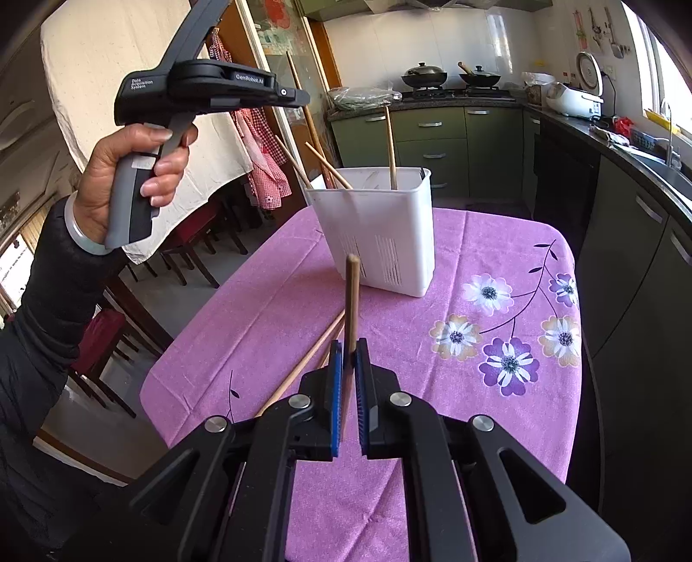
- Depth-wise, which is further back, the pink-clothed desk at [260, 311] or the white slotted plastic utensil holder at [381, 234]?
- The pink-clothed desk.
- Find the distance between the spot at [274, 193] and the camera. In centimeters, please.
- 125.8 cm.
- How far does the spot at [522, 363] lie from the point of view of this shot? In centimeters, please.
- 23.4 cm.
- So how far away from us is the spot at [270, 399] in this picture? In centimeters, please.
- 28.7 cm.
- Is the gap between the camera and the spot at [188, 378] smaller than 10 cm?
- No.
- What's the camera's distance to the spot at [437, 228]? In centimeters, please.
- 44.1 cm.
